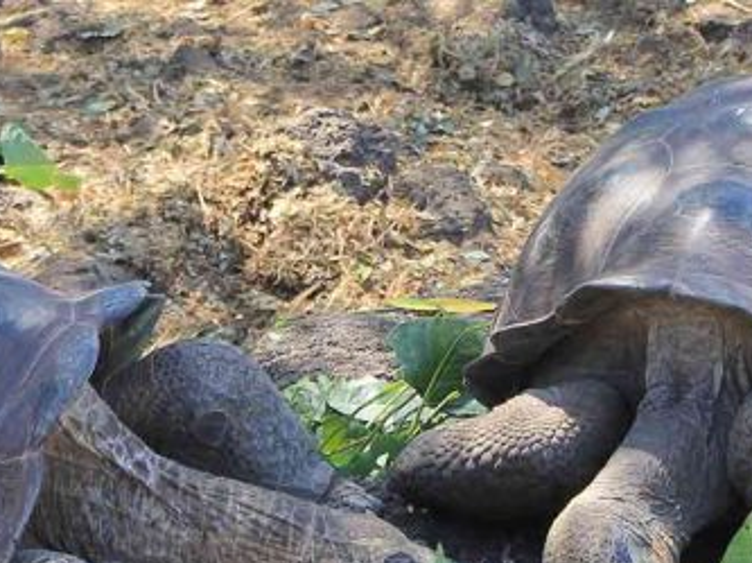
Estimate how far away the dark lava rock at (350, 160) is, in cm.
612.1
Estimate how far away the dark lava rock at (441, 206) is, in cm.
598.4
